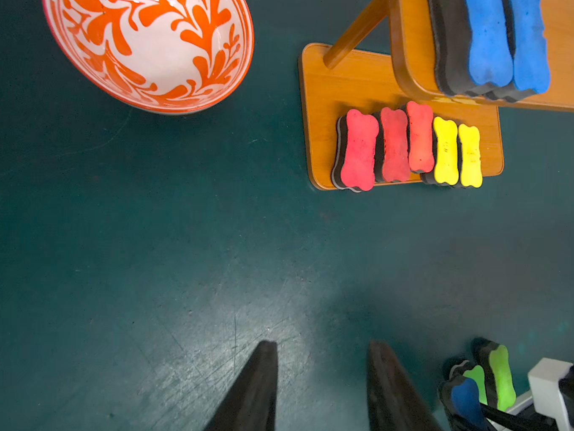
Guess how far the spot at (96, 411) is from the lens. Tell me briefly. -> 22.3 centimeters or so.
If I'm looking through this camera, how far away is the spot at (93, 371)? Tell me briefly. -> Maybe 22.2 centimeters.
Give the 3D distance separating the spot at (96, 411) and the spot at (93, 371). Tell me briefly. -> About 2.5 centimeters apart.
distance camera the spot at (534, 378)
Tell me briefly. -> The camera is 20.6 centimeters from the spot at (534, 378).
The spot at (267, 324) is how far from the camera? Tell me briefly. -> Close to 26.1 centimeters.
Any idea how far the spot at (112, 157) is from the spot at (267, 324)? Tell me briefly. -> Just about 17.4 centimeters.
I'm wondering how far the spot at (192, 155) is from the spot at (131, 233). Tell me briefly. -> About 7.1 centimeters.
